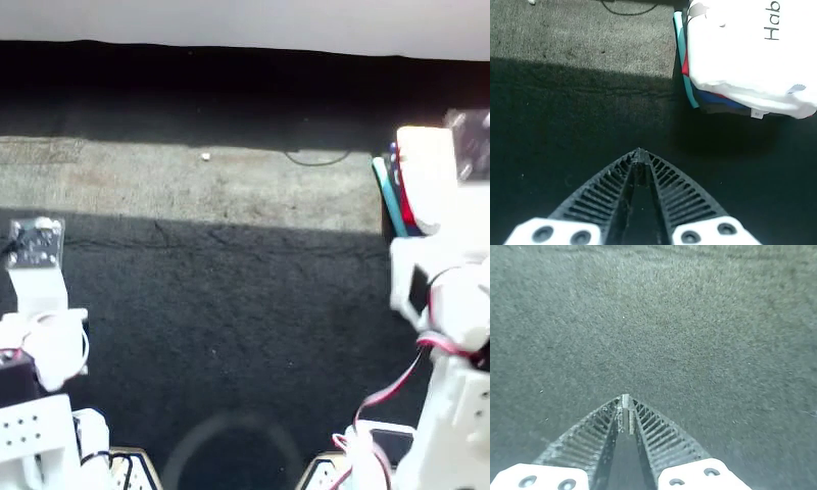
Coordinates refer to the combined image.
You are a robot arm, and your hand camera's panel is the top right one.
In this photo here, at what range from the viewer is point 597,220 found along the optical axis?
8.3 centimetres

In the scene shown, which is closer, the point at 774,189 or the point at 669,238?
the point at 669,238

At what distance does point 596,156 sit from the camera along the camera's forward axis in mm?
308

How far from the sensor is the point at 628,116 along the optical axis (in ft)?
1.053

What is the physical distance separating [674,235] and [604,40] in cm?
31.2

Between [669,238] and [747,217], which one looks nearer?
[669,238]

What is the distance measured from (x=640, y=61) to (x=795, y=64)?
192 mm

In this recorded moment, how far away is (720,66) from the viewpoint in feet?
0.819

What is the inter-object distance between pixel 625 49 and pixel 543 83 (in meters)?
0.124

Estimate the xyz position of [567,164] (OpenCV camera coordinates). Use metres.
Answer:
(-0.108, 0.059, 0.303)

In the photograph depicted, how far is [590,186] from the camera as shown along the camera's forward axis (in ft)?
0.326

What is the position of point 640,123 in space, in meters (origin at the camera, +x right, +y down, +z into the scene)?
(-0.015, 0.006, 0.321)

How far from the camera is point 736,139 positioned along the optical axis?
326 mm

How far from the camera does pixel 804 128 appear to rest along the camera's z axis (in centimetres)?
33.3

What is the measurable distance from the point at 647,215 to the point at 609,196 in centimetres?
22.1

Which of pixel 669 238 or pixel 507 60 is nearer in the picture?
pixel 669 238

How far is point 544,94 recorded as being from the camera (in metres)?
0.316
